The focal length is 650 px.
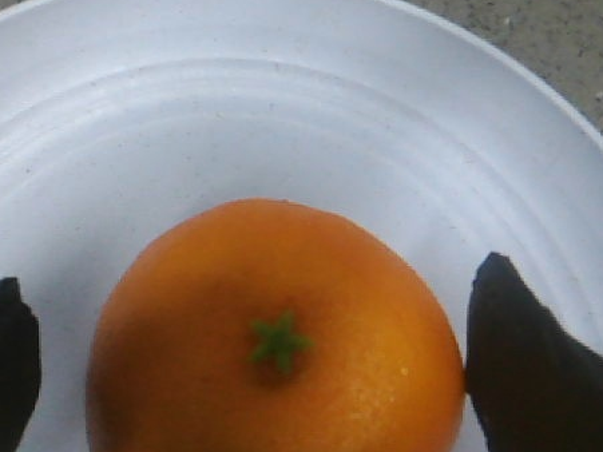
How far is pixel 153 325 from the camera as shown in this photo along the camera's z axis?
0.370 ft

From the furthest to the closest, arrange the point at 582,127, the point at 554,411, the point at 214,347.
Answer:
the point at 582,127 > the point at 214,347 > the point at 554,411

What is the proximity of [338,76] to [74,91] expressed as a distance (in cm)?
7.3

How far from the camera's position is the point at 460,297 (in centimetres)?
17.5

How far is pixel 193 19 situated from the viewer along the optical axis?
0.174 m

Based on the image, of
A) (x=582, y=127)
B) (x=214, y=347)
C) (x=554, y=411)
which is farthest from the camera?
(x=582, y=127)

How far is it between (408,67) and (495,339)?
96mm

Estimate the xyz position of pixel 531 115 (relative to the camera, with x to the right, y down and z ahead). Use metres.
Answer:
(0.058, -0.028, 0.169)

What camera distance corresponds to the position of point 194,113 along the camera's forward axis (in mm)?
182

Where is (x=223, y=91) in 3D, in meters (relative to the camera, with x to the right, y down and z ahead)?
(-0.022, -0.038, 0.182)

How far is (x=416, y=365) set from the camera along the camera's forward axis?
113 millimetres

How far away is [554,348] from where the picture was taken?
87mm

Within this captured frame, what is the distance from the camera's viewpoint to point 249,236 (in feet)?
0.391

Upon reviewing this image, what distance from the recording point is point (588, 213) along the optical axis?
167mm

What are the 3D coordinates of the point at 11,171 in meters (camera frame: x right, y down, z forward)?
(-0.078, -0.014, 0.172)

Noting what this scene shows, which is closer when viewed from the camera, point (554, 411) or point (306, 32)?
point (554, 411)

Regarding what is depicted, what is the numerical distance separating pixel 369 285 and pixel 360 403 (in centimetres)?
2.0

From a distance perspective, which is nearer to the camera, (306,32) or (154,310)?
(154,310)

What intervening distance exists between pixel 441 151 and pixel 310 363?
9.2 centimetres

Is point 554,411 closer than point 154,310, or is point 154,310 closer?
point 554,411

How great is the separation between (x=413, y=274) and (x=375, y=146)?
0.063 meters

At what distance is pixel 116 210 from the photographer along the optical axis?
0.581ft
